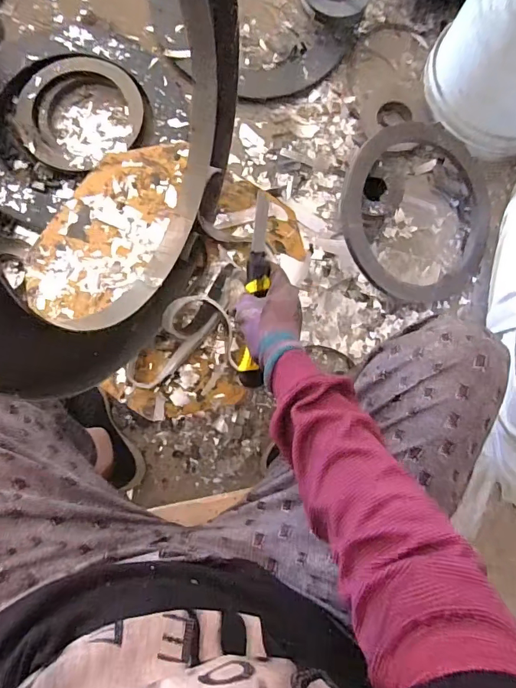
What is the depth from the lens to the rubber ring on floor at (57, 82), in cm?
89.8
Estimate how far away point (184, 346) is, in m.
0.540
